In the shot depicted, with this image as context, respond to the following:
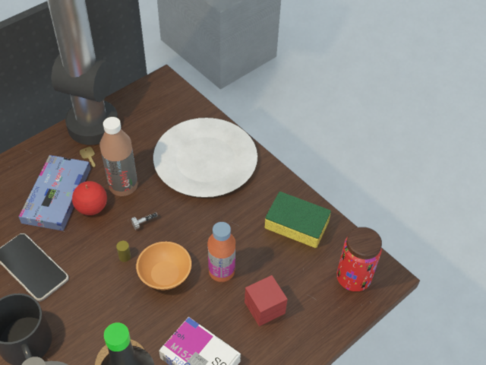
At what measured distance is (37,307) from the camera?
1097 millimetres

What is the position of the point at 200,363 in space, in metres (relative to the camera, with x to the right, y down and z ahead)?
(-0.069, 0.292, 1.073)

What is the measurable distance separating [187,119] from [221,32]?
36.24 inches

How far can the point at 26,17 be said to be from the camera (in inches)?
53.16

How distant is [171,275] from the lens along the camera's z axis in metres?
1.206

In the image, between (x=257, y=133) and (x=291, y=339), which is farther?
(x=257, y=133)

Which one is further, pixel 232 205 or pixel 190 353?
pixel 232 205

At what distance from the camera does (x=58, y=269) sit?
1.203m

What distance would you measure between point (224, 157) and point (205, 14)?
3.493ft

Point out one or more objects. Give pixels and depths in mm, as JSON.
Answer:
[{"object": "box", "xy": [54, 193], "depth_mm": 1290}, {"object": "cylinder", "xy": [123, 251], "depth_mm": 1198}]

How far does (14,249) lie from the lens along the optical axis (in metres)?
1.228

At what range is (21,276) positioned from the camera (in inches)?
46.95

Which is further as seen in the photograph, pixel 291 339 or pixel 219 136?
pixel 219 136

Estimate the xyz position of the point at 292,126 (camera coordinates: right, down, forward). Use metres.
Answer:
(0.179, -0.201, 2.395)

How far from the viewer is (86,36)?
122.4 centimetres

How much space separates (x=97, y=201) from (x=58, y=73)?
26.2cm

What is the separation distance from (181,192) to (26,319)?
37.1 centimetres

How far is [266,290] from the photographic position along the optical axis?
1136mm
